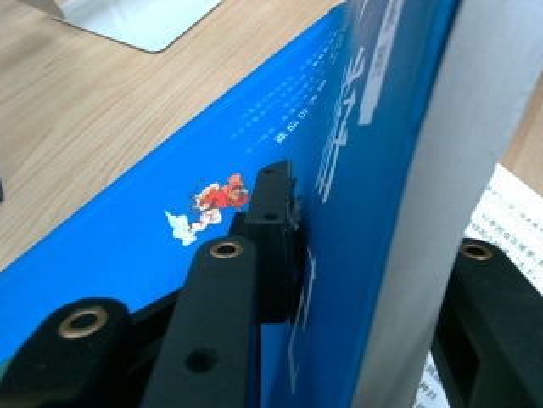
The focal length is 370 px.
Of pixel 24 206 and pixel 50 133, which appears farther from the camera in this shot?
pixel 50 133

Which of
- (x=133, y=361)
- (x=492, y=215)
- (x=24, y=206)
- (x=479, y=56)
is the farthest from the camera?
(x=24, y=206)

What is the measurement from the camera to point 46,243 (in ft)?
0.680

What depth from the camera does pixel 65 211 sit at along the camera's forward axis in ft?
0.732

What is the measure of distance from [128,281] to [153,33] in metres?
0.219

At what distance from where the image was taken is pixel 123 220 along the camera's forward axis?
0.680 ft

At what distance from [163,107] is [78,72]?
0.089 metres

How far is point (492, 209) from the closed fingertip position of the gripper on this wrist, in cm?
12.1

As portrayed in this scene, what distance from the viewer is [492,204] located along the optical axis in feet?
0.607

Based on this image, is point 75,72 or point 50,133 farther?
point 75,72

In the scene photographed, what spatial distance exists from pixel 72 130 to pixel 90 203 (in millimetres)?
73

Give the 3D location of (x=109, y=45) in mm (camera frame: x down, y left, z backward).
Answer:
(-129, 131, -311)

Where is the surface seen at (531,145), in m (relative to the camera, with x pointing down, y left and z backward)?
(-0.035, -0.154, -0.203)

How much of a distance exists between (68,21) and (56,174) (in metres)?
0.175

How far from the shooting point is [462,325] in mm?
62

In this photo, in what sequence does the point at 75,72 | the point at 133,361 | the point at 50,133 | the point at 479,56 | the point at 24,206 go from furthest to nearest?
the point at 75,72
the point at 50,133
the point at 24,206
the point at 133,361
the point at 479,56

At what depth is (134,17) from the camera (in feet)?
1.070

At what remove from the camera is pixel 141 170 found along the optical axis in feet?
0.735

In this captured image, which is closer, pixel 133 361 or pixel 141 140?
pixel 133 361

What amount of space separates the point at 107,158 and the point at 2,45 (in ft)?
0.602

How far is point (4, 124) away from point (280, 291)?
0.272 m

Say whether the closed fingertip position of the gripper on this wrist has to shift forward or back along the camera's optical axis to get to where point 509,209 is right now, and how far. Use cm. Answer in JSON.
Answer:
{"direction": "forward", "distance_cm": 7.2}

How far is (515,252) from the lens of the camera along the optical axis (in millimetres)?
170

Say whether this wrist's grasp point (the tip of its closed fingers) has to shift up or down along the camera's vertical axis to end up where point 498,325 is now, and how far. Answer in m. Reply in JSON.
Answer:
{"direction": "down", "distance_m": 0.017}

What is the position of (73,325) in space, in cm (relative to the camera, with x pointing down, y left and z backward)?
(2.0, 3.2, -6.4)

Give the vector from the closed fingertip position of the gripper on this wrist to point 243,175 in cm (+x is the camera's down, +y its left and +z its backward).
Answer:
(-1.8, 3.5, -9.7)

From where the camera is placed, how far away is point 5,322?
188 mm
